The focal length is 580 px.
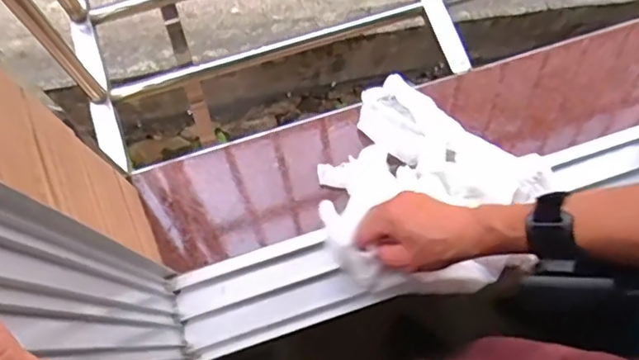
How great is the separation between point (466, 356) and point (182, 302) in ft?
1.020

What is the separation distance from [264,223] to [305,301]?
3.334 feet

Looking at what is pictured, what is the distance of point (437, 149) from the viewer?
0.670 metres

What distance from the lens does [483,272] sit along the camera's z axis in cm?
59.7

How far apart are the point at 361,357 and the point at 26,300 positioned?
758mm

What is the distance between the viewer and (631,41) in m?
0.787

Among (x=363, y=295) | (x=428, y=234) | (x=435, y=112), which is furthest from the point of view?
(x=435, y=112)

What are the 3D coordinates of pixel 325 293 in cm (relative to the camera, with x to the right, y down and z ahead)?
(0.7, 12.0, 61.4)

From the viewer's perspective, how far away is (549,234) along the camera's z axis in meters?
0.447

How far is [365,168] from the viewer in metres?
0.678

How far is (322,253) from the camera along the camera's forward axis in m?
0.609

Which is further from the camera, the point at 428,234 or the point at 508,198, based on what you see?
the point at 508,198

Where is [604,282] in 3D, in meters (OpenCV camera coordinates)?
(0.218, 0.079, 0.445)

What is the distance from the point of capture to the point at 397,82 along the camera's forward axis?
2.354 ft

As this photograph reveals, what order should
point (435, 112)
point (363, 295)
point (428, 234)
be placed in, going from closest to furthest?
point (428, 234), point (363, 295), point (435, 112)

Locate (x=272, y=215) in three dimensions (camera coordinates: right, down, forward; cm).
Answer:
(-13.1, 9.7, 160.9)

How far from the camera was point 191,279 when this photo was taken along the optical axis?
625 mm

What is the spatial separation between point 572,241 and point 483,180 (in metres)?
0.189

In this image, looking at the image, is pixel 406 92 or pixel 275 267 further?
pixel 406 92

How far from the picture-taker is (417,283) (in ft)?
1.939

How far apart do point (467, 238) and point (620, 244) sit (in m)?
0.115

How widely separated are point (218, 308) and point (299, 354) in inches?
22.18

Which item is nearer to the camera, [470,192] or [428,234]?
[428,234]
